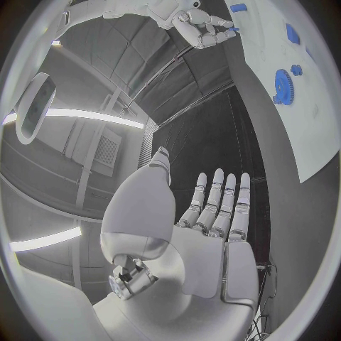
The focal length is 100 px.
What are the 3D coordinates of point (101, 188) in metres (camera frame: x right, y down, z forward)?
(-1.714, 0.342, 1.968)

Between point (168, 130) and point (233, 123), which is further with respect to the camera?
point (168, 130)

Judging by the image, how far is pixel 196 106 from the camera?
1090mm

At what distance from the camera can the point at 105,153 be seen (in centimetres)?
202.1

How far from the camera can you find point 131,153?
2.262 meters

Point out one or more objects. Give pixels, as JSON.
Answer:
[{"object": "gear", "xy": [284, 84]}]

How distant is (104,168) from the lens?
202.5 centimetres

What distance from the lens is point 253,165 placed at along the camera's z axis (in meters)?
0.605

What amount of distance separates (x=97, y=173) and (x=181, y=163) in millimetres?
2066

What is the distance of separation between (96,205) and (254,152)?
2.895m

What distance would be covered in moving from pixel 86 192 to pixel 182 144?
231.1 centimetres

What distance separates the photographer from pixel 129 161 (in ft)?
7.492

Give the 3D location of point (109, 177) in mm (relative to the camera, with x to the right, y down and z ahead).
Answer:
(-1533, 138, 2100)

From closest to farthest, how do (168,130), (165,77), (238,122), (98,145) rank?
(238,122) < (165,77) < (168,130) < (98,145)

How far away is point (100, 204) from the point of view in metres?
1.936

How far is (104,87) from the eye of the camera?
1.960m

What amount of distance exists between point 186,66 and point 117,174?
7.479 ft

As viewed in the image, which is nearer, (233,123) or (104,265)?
(233,123)
